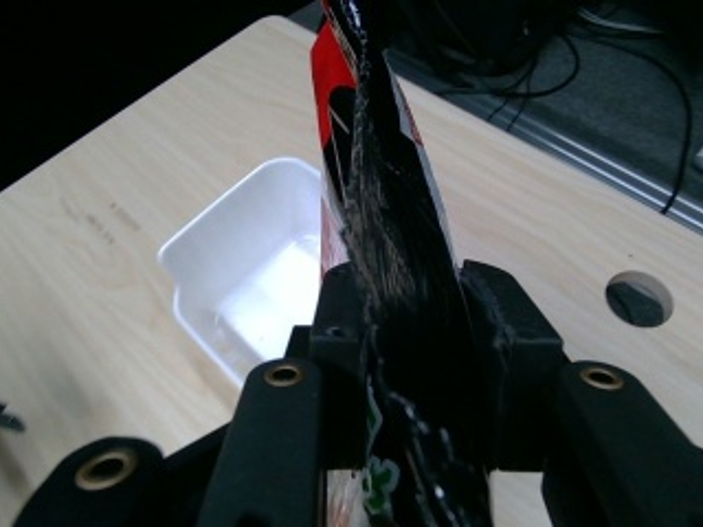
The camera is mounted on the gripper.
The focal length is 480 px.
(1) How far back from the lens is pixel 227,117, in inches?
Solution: 21 inches
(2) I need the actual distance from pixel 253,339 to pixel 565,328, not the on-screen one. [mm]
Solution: 245 millimetres
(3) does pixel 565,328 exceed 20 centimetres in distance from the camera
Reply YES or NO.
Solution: YES
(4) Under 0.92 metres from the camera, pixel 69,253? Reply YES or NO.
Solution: YES
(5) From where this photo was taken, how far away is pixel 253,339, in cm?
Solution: 39 centimetres
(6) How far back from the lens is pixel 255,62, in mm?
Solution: 574 millimetres
